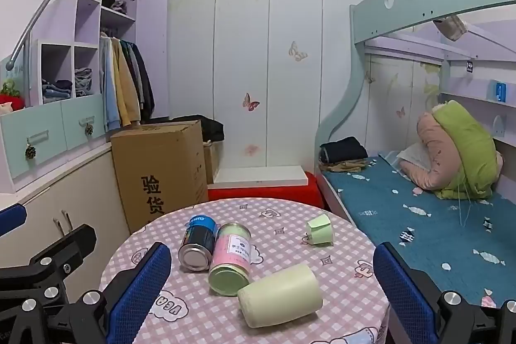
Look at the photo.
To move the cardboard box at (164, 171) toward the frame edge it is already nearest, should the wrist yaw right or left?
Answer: right
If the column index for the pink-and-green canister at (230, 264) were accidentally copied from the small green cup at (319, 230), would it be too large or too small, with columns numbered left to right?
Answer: too large
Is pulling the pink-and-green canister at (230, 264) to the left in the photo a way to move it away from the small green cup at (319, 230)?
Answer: yes
